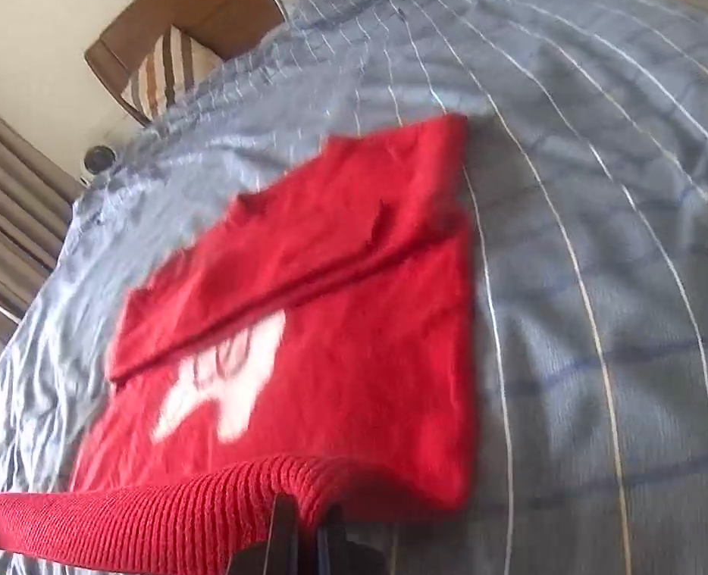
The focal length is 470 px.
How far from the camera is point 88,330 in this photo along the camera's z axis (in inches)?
22.86

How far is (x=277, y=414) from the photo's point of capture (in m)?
0.246

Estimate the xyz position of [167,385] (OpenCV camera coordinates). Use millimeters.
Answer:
(-149, 76, 347)

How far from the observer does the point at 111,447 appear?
326 mm

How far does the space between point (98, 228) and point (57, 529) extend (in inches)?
43.82

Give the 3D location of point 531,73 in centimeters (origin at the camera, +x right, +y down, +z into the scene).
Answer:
(17.0, -21.1, 39.0)

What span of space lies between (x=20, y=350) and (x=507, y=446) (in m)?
0.978

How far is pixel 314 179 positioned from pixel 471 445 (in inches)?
13.33

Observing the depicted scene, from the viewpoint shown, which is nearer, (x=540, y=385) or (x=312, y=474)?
(x=312, y=474)

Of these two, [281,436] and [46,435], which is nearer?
[281,436]

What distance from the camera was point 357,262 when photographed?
30.3 centimetres

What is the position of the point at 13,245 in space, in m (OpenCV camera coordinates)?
(-1.653, -0.305, 1.868)

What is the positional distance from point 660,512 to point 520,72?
1.327ft

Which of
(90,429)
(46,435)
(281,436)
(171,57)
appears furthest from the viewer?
(171,57)

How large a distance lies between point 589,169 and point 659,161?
2.00 inches

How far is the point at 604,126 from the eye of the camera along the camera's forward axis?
30.1 centimetres

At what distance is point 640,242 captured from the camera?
20.8cm

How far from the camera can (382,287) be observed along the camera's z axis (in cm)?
28.4

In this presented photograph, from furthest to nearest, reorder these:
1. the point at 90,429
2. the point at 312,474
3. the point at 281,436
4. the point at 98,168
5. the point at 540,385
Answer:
the point at 98,168, the point at 90,429, the point at 281,436, the point at 540,385, the point at 312,474

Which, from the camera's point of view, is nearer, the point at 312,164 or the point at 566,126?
the point at 566,126

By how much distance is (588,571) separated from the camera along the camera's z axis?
0.416 ft

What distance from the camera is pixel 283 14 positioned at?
1448 mm

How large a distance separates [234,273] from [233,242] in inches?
3.53
